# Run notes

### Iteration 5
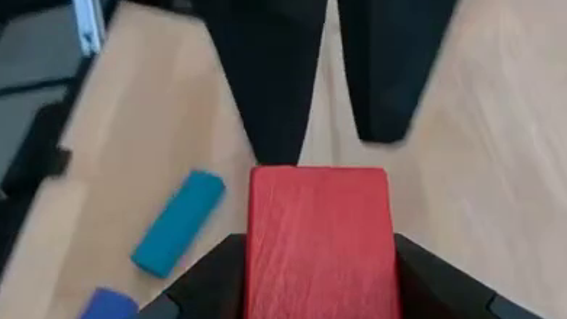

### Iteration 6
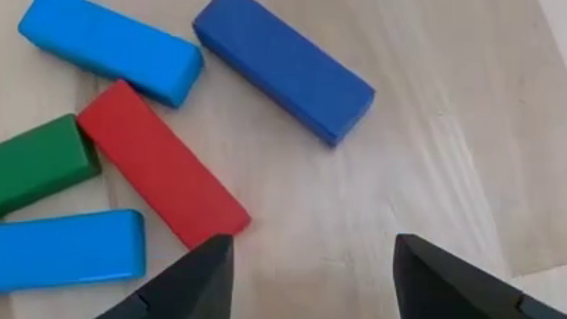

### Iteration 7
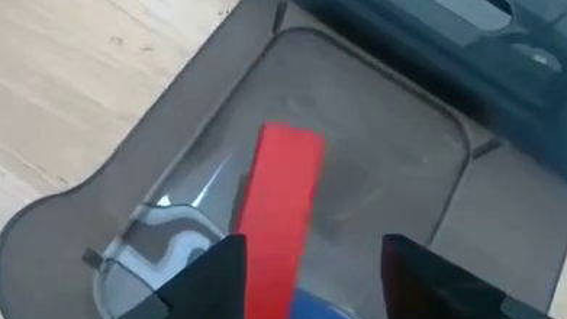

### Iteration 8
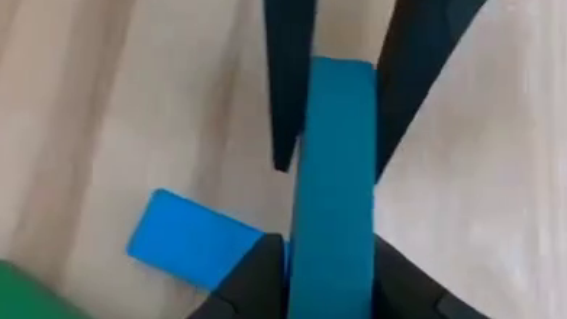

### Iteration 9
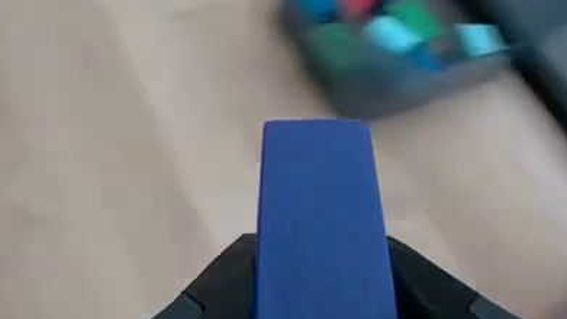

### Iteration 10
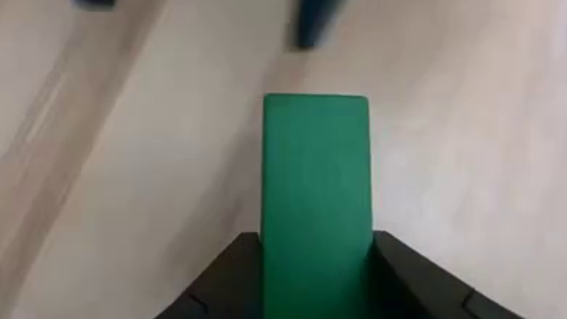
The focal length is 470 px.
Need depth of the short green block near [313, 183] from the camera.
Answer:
Seen from the camera, the short green block near [313, 183] lies at a depth of 96 millimetres.
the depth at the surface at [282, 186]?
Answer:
The distance from the camera to the surface at [282, 186] is 96 millimetres.
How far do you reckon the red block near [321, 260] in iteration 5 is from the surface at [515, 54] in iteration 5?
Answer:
The estimated distance from the surface at [515, 54] in iteration 5 to the red block near [321, 260] in iteration 5 is 303 millimetres.
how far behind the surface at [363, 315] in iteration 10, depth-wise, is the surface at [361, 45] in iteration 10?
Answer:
From the camera, the surface at [361, 45] in iteration 10 is more distant than the surface at [363, 315] in iteration 10 by 50 millimetres.
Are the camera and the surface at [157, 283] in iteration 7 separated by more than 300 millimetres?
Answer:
no
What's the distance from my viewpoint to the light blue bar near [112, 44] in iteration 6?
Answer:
The light blue bar near [112, 44] in iteration 6 is at a depth of 187 millimetres.
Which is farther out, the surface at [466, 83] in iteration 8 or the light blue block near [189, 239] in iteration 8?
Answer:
Depth comparison of the surface at [466, 83] in iteration 8 and the light blue block near [189, 239] in iteration 8: the farther is the surface at [466, 83] in iteration 8.
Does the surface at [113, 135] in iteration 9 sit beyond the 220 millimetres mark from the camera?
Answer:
yes
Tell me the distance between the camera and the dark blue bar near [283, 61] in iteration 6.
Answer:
The dark blue bar near [283, 61] in iteration 6 sits 181 millimetres from the camera.
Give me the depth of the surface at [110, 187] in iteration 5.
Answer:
The photo places the surface at [110, 187] in iteration 5 at a depth of 338 millimetres.
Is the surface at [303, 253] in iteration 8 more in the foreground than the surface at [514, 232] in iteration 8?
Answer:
yes
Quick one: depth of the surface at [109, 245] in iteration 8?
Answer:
As far as I can tell, the surface at [109, 245] in iteration 8 is 163 millimetres from the camera.
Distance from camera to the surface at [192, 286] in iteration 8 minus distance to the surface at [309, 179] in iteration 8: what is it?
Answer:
Relative to the surface at [309, 179] in iteration 8, the surface at [192, 286] in iteration 8 is further back by 73 millimetres.
